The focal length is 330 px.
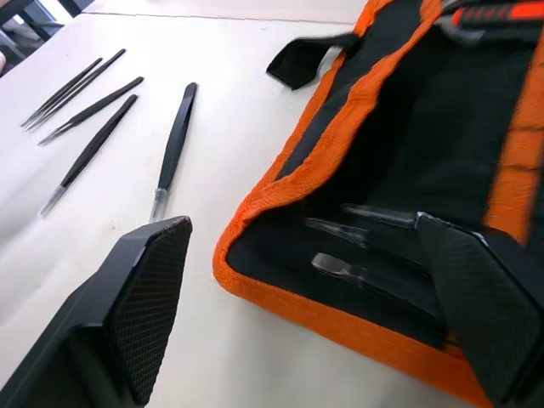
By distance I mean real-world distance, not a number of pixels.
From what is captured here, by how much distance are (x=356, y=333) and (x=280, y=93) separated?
0.146 m

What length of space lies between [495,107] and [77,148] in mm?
278

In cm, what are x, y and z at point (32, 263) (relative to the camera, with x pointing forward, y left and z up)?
(20.1, 14.5, -3.8)

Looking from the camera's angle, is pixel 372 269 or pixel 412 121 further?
pixel 412 121

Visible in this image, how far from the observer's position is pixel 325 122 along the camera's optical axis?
12.6 centimetres

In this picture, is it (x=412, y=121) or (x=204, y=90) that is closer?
(x=412, y=121)

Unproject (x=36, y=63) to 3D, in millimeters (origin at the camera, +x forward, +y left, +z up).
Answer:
(460, 328, 192)

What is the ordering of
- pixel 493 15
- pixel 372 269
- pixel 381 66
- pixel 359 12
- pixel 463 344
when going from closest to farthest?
pixel 463 344
pixel 372 269
pixel 381 66
pixel 493 15
pixel 359 12

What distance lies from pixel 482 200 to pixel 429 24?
8.1 cm

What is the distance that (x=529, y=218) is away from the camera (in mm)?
96

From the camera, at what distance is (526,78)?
128 mm

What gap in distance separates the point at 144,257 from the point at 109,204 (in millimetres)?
155

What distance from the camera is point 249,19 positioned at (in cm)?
27.6

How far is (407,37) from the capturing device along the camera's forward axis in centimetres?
15.9

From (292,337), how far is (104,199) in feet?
0.509

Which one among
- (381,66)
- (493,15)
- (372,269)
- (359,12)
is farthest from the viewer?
(359,12)

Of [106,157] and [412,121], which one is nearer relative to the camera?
[412,121]

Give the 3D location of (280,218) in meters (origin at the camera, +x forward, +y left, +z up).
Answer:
(0.129, -0.003, -0.007)

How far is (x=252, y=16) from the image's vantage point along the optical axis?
0.275 meters

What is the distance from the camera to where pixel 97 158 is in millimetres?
244

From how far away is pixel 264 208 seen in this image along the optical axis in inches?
4.75

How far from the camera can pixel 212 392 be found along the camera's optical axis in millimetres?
114
